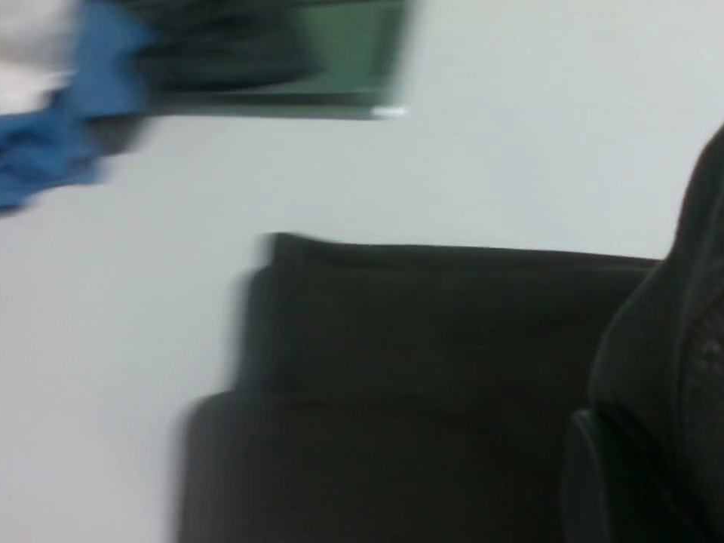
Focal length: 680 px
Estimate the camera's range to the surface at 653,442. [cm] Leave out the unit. 10.0
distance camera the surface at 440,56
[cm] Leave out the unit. 48.0
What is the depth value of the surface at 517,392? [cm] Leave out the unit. 37.4
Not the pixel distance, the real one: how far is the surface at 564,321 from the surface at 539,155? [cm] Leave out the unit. 10.9
